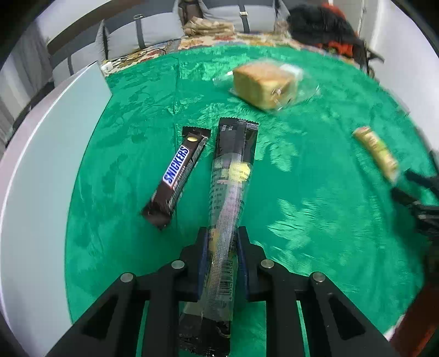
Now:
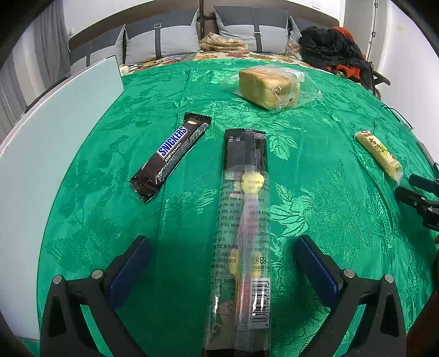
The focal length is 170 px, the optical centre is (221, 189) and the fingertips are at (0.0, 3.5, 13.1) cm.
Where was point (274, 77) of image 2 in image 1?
[271, 77]
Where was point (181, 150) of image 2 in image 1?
[186, 173]
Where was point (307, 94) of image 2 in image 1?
[306, 92]
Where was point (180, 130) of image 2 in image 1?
[182, 151]
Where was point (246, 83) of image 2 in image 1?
[241, 83]
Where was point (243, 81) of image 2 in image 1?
[238, 80]
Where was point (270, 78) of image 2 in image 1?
[267, 78]
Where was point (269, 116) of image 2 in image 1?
[268, 118]
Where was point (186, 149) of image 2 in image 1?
[190, 169]
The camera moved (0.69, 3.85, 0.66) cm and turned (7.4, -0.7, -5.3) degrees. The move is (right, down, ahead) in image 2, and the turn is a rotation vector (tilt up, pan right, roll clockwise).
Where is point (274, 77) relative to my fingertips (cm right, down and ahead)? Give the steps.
In image 1: (271, 77)
Lens distortion: too large to triangulate
Estimated depth ≈ 18.1 cm
Right of the camera ≈ 7.0 cm
Down from the camera ≈ -14.8 cm
From the fingertips = (right, down, depth) - fingertips = (7.0, -14.8, 18.1) - (0.0, 3.5, 13.1) = (7.0, -18.3, 5.0) cm
Between the fingers? no
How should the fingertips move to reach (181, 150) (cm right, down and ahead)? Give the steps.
In image 1: (186, 173)
Lens distortion: small
Corrected for the turn = (186, 173) rotated by (-7.4, 0.7, 5.3) degrees = (189, 192)
Parallax in y = 192 - 150 = 42 px
Pixels from centre = 192 - 189 = 3 px
Depth = (focal length × move down - pixels from centre × move ahead) / parallax = (170 × 3.85 - 3 × 0.66) / 42 = (654.5 - 1.98) / 42 = 652.52 / 42 = 15.5 cm
Right of the camera ≈ -3.8 cm
Down from the camera ≈ -3.7 cm
From the fingertips = (right, down, depth) - fingertips = (-3.8, -3.7, 15.5) - (0.0, 3.5, 13.1) = (-3.8, -7.2, 2.4) cm
Between the fingers? no
